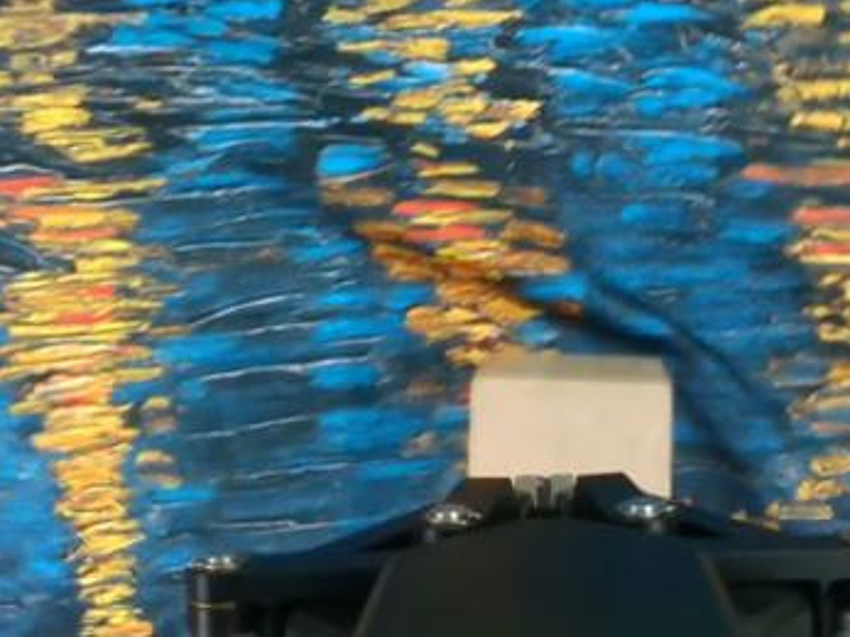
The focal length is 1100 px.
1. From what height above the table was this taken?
It's 38.8 centimetres up.
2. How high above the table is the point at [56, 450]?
Its height is 0.0 centimetres.
